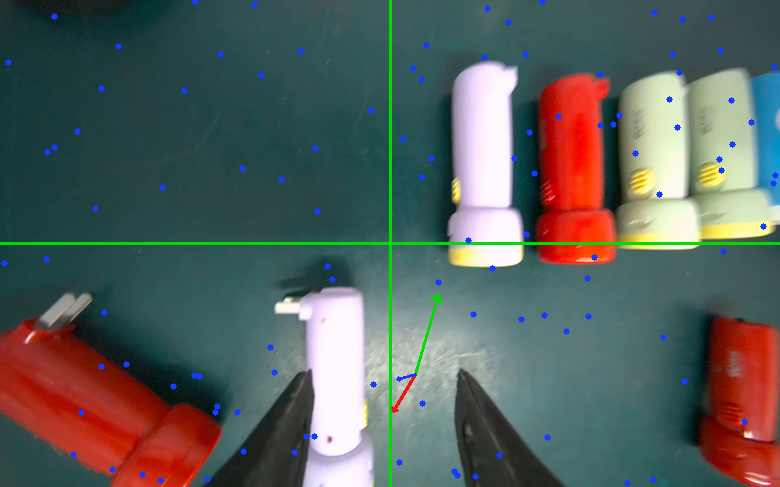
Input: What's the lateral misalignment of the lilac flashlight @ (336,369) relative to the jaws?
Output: 29 mm left, more or less.
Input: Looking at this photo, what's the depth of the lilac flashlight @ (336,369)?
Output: Close to 158 mm.
